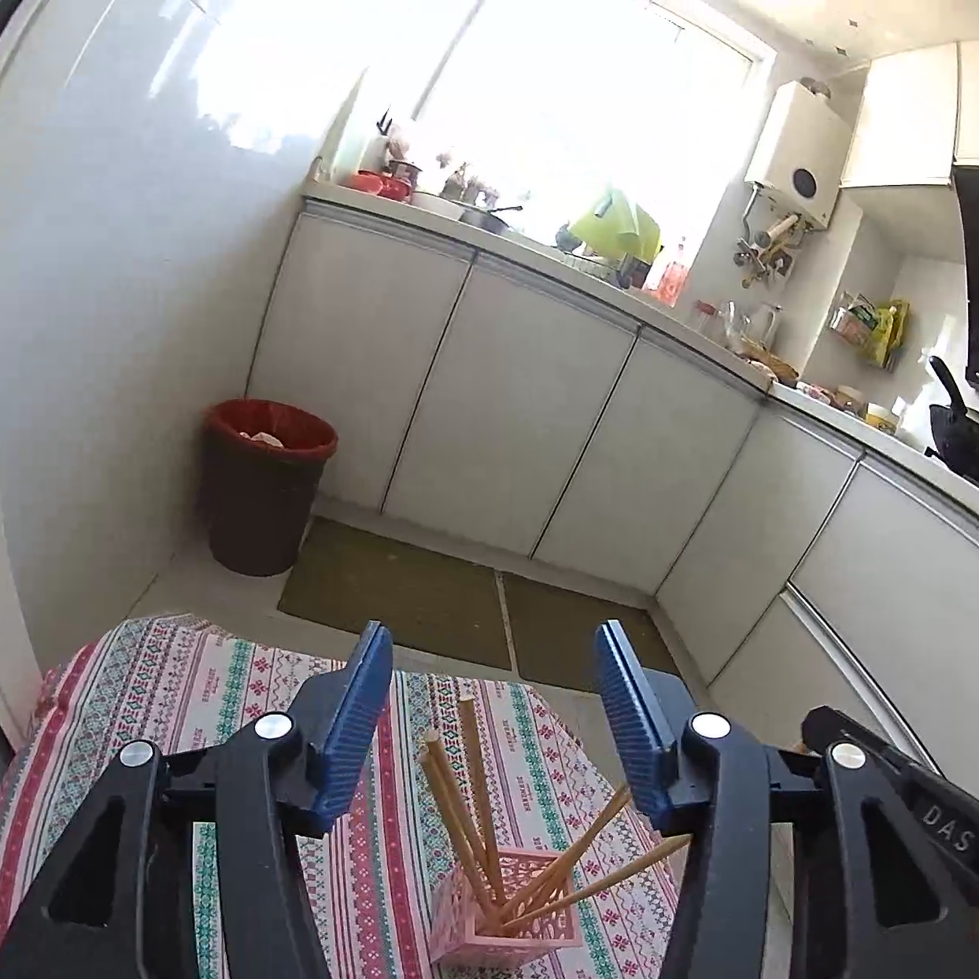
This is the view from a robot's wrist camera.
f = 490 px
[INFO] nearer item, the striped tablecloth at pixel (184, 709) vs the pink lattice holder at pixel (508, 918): the pink lattice holder
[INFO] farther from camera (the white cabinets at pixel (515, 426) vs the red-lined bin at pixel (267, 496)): the white cabinets
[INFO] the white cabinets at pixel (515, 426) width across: 394 mm
